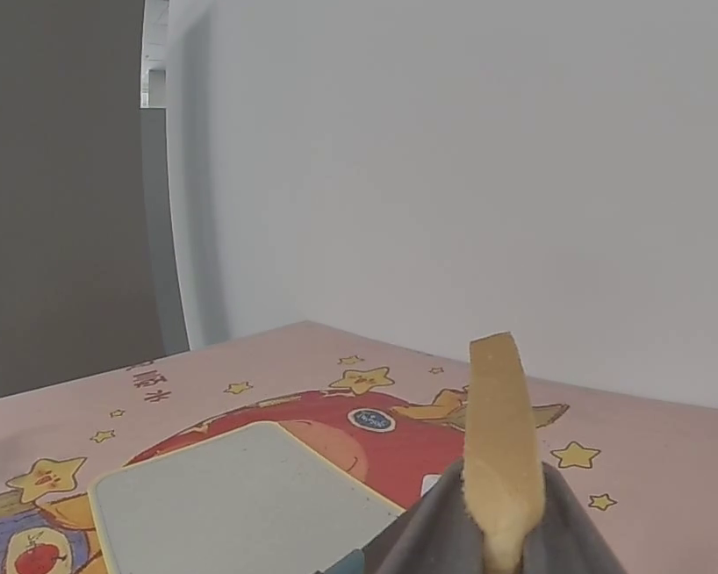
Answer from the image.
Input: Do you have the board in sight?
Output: yes
